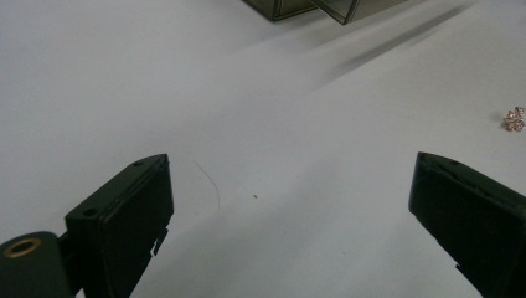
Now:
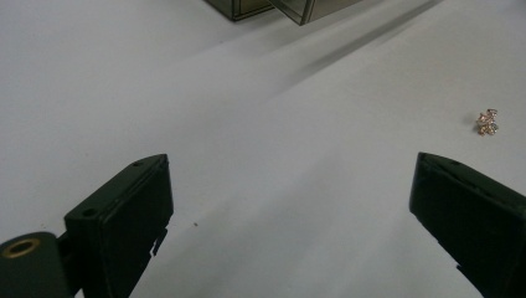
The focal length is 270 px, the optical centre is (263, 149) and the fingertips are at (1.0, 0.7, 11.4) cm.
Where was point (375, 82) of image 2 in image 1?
[406, 81]
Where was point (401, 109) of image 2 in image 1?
[431, 106]
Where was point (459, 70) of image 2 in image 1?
[485, 72]
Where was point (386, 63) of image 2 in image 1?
[416, 64]
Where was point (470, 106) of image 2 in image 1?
[497, 104]
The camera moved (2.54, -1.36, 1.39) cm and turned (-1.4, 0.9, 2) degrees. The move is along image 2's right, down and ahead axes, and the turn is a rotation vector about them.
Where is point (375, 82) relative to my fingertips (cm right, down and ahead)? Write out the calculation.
Match in image 1: (406, 81)
Lens distortion: small
Without the rotation = (406, 81) rotated by (1.4, -0.9, -2) degrees = (399, 70)
Disparity in x = 399 − 375 = 24 px
Pixels from centre = 399 − 263 = 136 px
Depth = (focal length × move right − pixels from centre × move ahead) ÷ disparity = (270 × 2.54 − 136 × 1.39) ÷ 24 = (685.8 − 189.04) ÷ 24 = 496.76 ÷ 24 = 20.7 cm
Right of the camera = (x − centre x) × depth ÷ focal length = (375 − 263) × 20.7 ÷ 270 = 8.6 cm
Down from the camera = (y − centre y) × depth ÷ focal length = (82 − 149) × 20.7 ÷ 270 = -5.1 cm
From the fingertips = (right, down, depth) − fingertips = (8.6, -5.1, 20.7) − (1.0, 0.7, 11.4) = (7.6, -5.8, 9.3) cm
Between the fingers? no
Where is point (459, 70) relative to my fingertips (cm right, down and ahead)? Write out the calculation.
Match in image 1: (485, 72)
Lens distortion: small
Without the rotation = (485, 72) rotated by (1.4, -0.9, -2) degrees = (477, 58)
Disparity in x = 477 − 459 = 18 px
Pixels from centre = 477 − 263 = 214 px
Depth = (focal length × move right − pixels from centre × move ahead) ÷ disparity = (270 × 2.54 − 214 × 1.39) ÷ 18 = (685.8 − 297.46) ÷ 18 = 388.34 ÷ 18 = 21.6 cm
Right of the camera ≈ 15.9 cm
Down from the camera ≈ -6.4 cm
From the fingertips = (right, down, depth) − fingertips = (15.9, -6.4, 21.6) − (1.0, 0.7, 11.4) = (14.9, -7.1, 10.2) cm
Between the fingers? no
